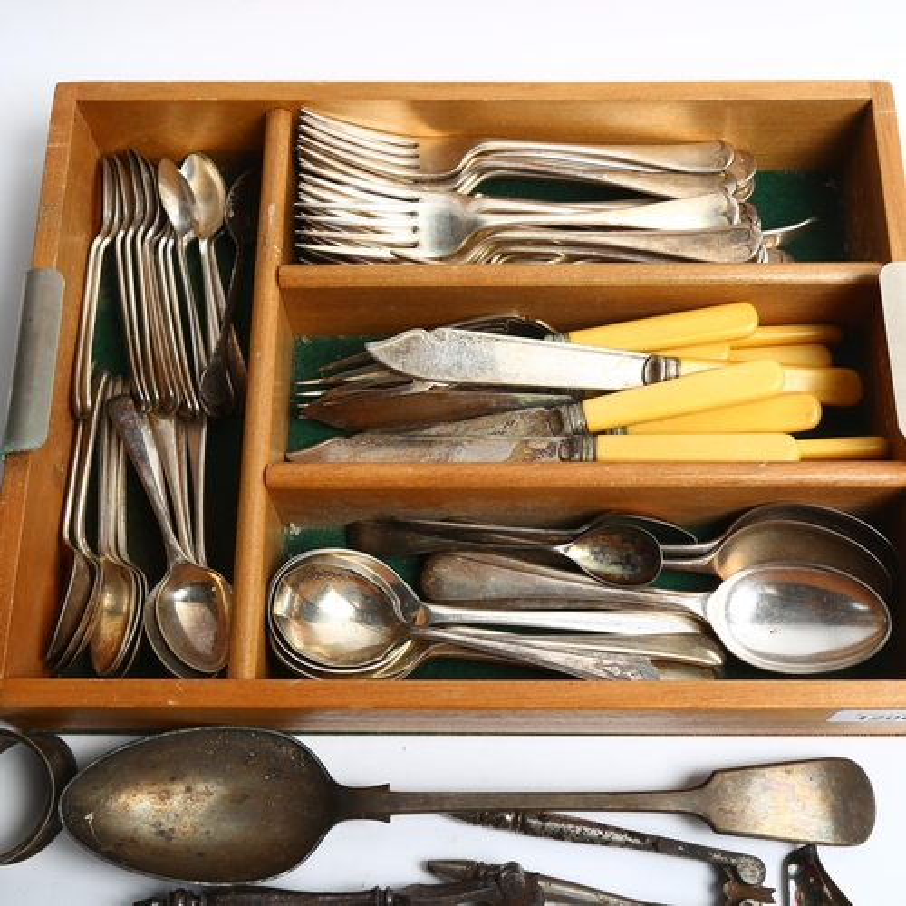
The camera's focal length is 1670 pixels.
A straight line from the spot at 799,508 to the fork at pixel 526,169 would be 7.4 inches long.
The fork at pixel 526,169 is at a depth of 28.5 inches.
The spot at 220,118 lies at roughly 28.3 inches from the camera.
distance from the cream handled knife at pixel 522,361 to the fish knife at pixel 555,450 is roughly 1.5 inches
